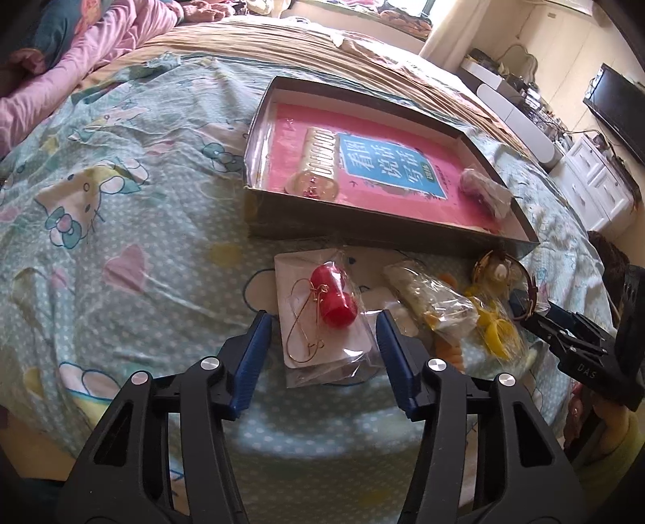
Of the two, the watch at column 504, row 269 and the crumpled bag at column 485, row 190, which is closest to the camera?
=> The watch.
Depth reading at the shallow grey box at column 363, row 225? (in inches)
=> 6.0 inches.
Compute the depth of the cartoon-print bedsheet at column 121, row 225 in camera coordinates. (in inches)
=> 5.0 inches.
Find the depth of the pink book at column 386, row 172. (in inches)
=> 9.2 inches.
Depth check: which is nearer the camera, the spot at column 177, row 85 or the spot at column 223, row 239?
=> The spot at column 223, row 239.
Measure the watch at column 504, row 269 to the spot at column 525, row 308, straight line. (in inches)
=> 1.7 inches.
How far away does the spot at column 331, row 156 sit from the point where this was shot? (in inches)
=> 6.3 inches.
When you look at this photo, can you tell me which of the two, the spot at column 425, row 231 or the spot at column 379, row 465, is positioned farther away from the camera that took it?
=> The spot at column 425, row 231.
